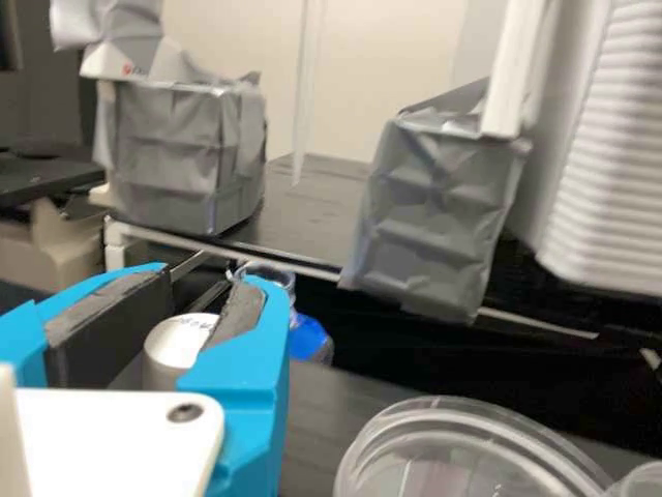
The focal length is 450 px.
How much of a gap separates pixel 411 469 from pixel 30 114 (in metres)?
1.164

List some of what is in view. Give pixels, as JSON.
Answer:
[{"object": "white cap", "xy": [188, 355]}]

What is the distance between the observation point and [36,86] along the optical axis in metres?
0.997

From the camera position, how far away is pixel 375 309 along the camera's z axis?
570 millimetres

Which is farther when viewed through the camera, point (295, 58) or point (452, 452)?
point (295, 58)

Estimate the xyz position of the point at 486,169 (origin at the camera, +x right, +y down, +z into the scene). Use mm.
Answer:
(92, -47, 267)

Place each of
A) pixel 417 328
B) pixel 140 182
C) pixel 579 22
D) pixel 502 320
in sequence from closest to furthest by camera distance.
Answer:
pixel 579 22, pixel 502 320, pixel 140 182, pixel 417 328

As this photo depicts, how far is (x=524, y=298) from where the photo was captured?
13.09 inches

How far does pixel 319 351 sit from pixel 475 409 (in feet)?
0.367

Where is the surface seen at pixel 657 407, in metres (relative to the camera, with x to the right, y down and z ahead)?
(0.365, 0.177, 0.510)

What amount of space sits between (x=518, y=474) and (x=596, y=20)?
0.241m

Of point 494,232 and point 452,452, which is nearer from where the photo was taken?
point 452,452

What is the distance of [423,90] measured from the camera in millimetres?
804

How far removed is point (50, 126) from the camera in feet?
3.409

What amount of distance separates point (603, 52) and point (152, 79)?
0.303 meters

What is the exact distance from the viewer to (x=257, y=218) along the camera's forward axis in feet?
1.413

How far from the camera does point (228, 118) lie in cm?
34.0

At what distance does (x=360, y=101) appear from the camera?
2.761 ft
